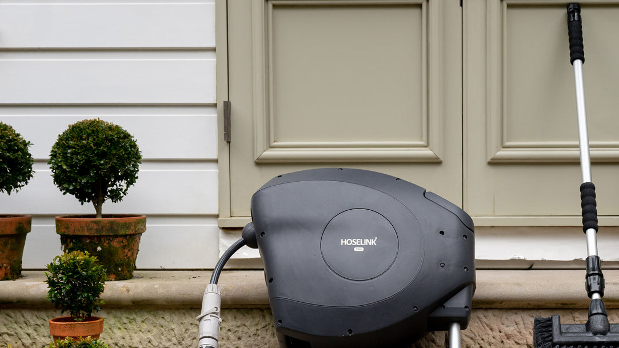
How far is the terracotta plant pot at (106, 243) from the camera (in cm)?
234.2
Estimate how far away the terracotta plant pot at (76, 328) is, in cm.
192.5
